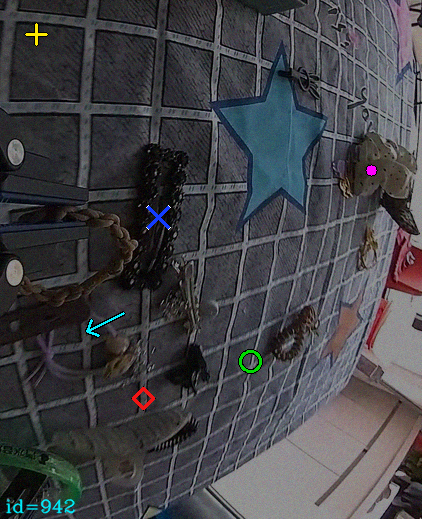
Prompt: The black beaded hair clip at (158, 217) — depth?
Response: I'd estimate 17.4 centimeters.

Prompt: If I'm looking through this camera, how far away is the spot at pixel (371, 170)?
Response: 30.9 centimeters.

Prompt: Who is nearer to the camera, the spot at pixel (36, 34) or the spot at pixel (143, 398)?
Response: The spot at pixel (36, 34) is in front.

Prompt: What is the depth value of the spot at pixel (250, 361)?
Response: The spot at pixel (250, 361) sits about 30.2 centimeters away.

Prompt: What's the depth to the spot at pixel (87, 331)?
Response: About 17.3 centimeters from the camera.

